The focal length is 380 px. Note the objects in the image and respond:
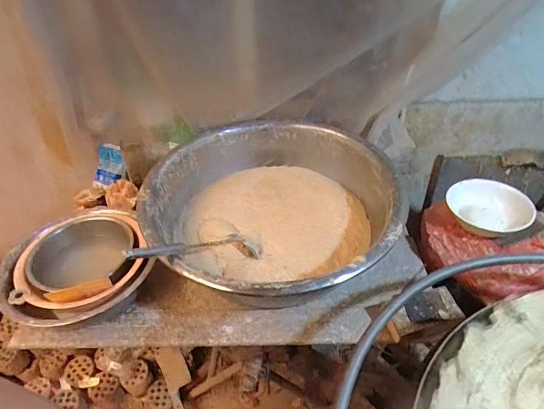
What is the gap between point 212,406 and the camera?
131.6 centimetres

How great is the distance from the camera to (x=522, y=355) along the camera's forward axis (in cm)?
52.9

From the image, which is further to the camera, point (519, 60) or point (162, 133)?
point (162, 133)

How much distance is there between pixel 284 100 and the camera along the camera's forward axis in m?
1.085

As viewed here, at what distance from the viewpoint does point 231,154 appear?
3.694 feet

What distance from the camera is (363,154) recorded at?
39.42 inches

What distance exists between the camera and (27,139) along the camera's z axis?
1.153 metres

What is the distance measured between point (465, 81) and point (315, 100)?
0.393 meters

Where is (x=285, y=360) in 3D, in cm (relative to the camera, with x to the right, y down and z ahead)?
(5.1, 58.5, 143.2)

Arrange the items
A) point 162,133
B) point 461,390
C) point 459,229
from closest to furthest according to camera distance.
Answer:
point 461,390, point 459,229, point 162,133

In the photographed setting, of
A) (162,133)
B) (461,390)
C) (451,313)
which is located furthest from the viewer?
(162,133)

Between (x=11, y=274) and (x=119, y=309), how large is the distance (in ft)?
0.817

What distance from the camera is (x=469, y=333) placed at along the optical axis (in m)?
0.538

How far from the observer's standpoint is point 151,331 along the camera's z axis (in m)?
0.812

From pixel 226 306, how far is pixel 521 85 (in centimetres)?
95.3

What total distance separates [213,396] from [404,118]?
112.1 centimetres

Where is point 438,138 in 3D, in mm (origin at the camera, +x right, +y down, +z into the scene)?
(488, -193, 1122)

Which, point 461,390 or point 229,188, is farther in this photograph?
point 229,188

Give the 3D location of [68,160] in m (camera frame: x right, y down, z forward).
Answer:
(-0.631, -0.137, 1.185)

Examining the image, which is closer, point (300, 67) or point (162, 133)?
point (300, 67)

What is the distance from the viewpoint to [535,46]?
3.132 ft

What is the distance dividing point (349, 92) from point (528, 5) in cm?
44.8

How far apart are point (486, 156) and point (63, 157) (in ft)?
4.177
